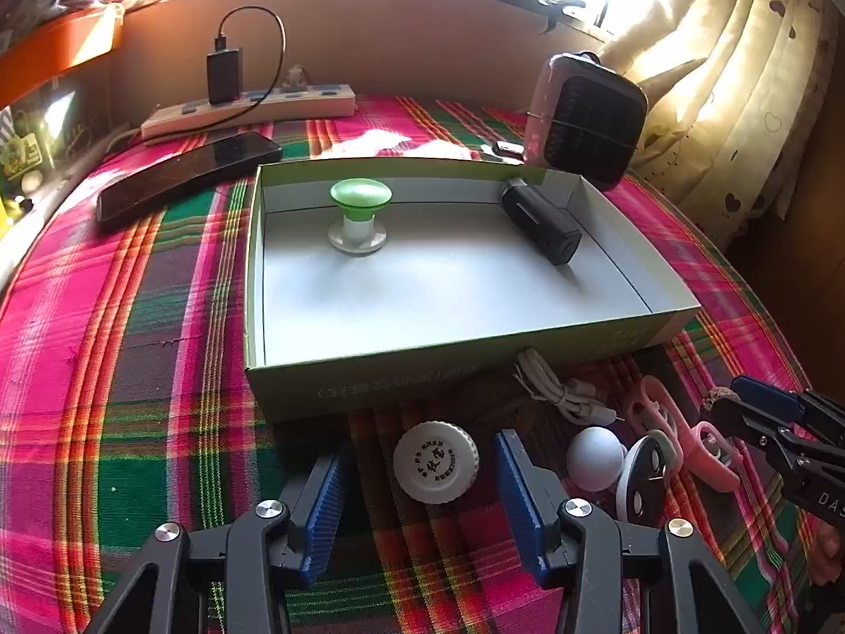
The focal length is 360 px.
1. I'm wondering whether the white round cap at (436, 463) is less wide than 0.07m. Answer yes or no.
yes
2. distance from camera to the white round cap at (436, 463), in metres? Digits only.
0.110
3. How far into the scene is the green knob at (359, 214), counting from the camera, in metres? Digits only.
0.174
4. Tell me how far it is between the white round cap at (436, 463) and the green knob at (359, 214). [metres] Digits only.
0.128
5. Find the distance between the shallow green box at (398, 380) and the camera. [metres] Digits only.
0.124
